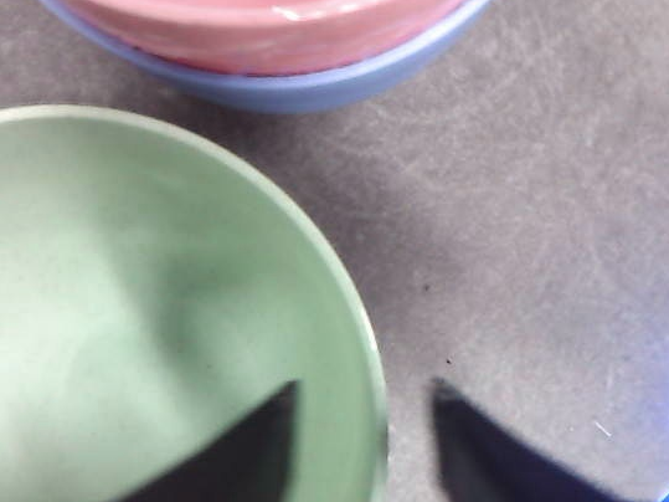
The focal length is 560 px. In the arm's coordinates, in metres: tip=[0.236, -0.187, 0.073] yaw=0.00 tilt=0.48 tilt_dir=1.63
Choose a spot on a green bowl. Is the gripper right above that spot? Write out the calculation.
Green bowl: at (122, 308)
Spot straight below the gripper: (365, 398)
Error right in the picture ≈ -0.087 m
Error up in the picture ≈ 0.027 m
Picture right, in the arm's axes = (cos(yaw), sin(yaw)) = (cos(0.00), sin(0.00)) = (1.000, 0.000)
Picture up, in the arm's axes = (-sin(yaw), cos(yaw)) = (0.000, 1.000)
Move = error right * picture right + error up * picture up = -0.087 * (1.000, 0.000) + 0.027 * (0.000, 1.000) = (-0.087, 0.027) m
Goal = tip + move = (0.236, -0.187) + (-0.087, 0.027) = (0.149, -0.160) m
Distance to move = sqrt((-0.087)^2 + 0.027^2) = 0.091 m
Lined up (within 0.02 m)? 0.091 >= 0.02, so no
